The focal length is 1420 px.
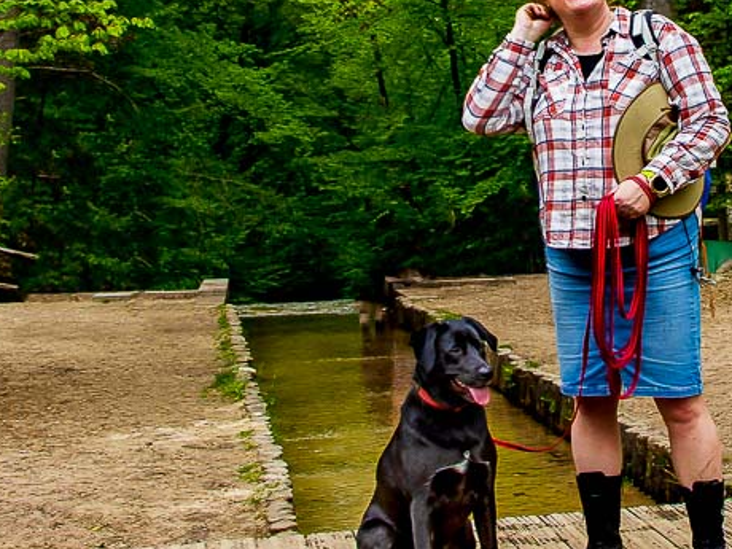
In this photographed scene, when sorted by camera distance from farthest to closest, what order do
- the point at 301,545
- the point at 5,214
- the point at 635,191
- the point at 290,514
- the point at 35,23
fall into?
1. the point at 5,214
2. the point at 35,23
3. the point at 290,514
4. the point at 301,545
5. the point at 635,191

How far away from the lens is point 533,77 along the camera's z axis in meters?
4.30

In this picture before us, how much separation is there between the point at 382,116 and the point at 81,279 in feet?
24.1

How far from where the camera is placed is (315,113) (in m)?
28.5

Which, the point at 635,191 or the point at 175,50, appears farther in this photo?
the point at 175,50

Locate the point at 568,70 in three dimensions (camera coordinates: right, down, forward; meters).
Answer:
(0.60, -0.60, 4.20)

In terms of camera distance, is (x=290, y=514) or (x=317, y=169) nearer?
(x=290, y=514)

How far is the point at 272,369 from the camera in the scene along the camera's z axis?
14.3 m

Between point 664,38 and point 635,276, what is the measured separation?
706 mm

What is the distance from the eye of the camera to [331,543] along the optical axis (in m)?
5.21

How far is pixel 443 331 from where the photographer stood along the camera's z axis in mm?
4080

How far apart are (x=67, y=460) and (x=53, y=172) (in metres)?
18.6

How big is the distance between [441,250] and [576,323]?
23.5 meters

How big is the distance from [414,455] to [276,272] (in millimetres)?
26726

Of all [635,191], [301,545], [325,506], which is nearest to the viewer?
[635,191]

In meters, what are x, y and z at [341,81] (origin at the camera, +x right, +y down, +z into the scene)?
(-0.52, -4.10, 30.23)

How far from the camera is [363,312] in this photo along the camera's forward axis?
20197 millimetres

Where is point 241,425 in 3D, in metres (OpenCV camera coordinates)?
(-0.78, 0.94, 8.88)

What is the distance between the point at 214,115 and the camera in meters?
26.9

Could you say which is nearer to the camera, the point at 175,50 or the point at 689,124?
the point at 689,124

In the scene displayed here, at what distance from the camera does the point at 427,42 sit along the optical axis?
27925 millimetres

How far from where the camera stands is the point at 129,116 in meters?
25.6

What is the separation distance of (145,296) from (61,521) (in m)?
14.1
